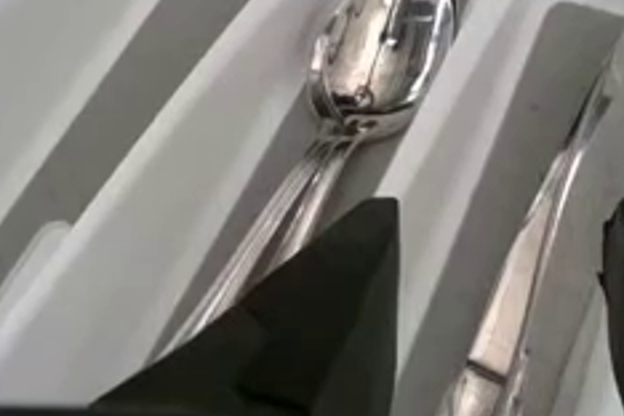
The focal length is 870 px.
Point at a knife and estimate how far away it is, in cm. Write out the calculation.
Pixel: (502, 393)
Opposite edges: (499, 276), (581, 314)
Size in the image = sqrt((581 - 499)^2 + (314 - 276)^2) = 90 px
Real size ≈ 2.2 cm
Depth = focal length * real size / size in the image = 870 * 2.2 / 90 = 21.3 cm
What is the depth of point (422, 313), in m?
0.214
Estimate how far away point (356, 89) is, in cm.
23.9
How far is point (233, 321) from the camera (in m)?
0.071
